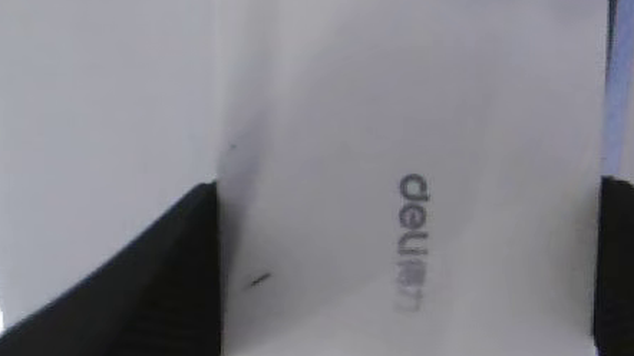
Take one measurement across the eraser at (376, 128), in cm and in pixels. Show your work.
Real size ≈ 5.8 cm
Endpoints: (223, 128), (601, 128)
Apparent size = 601 − 223 = 378 px
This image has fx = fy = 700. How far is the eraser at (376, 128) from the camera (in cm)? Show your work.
Depth = focal length × real size ÷ apparent size = 700 × 5.8 ÷ 378 = 10.7 cm
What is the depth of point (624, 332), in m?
0.104
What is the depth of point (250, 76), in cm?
10.5
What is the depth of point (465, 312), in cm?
11.3
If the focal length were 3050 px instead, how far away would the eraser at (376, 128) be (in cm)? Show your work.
Depth = focal length × real size ÷ apparent size = 3050 × 5.8 ÷ 378 = 46.8 cm
